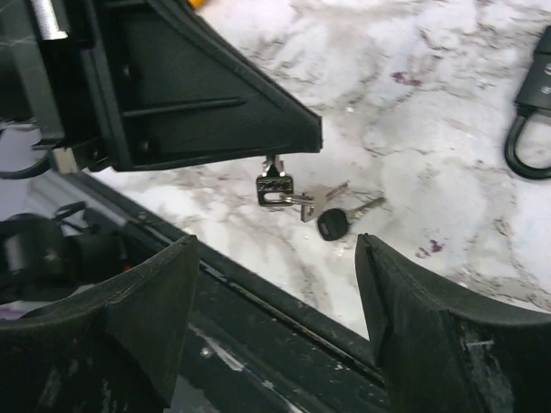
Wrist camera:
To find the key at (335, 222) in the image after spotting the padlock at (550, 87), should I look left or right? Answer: Left.
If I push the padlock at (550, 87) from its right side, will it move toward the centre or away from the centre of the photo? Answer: Toward the centre.
